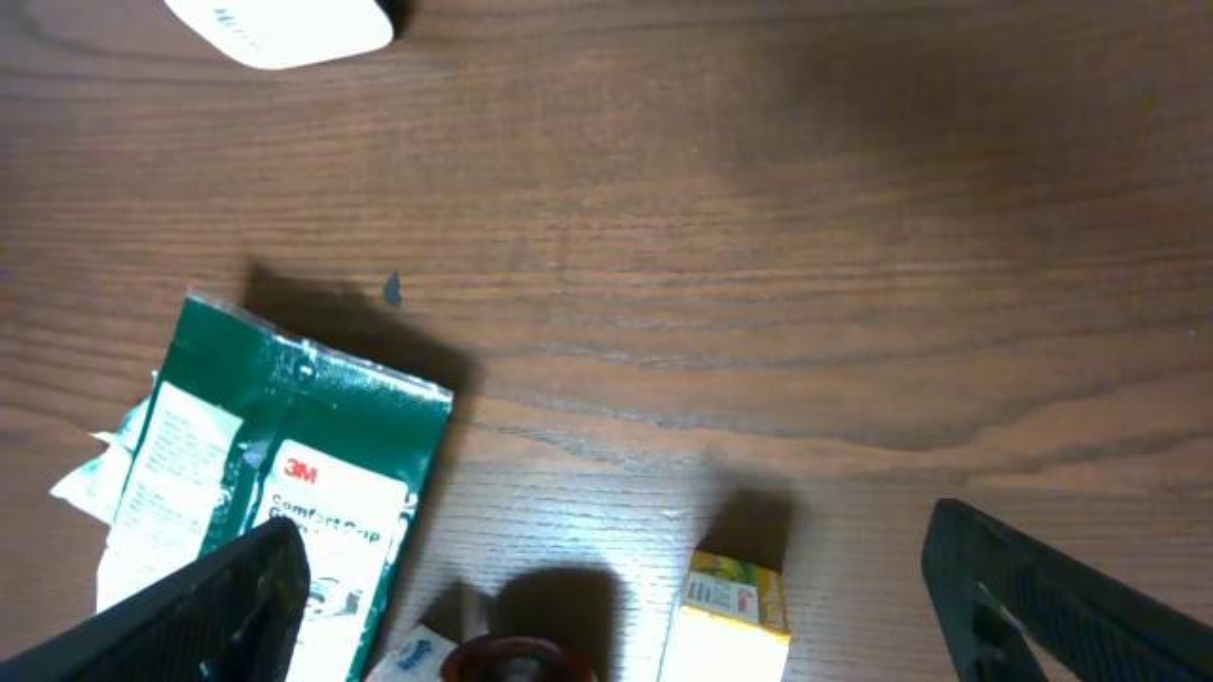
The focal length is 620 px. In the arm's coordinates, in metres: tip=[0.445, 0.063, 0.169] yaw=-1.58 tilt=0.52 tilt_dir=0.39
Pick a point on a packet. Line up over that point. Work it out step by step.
Packet: at (292, 432)
Where the gripper would land: (690, 437)
Error right in the image ≈ -0.168 m
Error up in the image ≈ 0.000 m
Image right, in the arm's axes = (cos(yaw), sin(yaw)) = (cos(-1.58), sin(-1.58)) = (-0.009, -1.000)
Image up, in the arm's axes = (-sin(yaw), cos(yaw)) = (1.000, -0.009)
Move = error right × image right + error up × image up = -0.168 × (-0.009, -1.000) + 0.000 × (1.000, -0.009) = (0.002, 0.168) m
New position = tip + move = (0.445, 0.063) + (0.002, 0.168) = (0.447, 0.231) m
Length of the move = √(0.002² + 0.168²) = 0.168 m
Lined up already (within 0.02 m)? 0.168 ≥ 0.02, so no
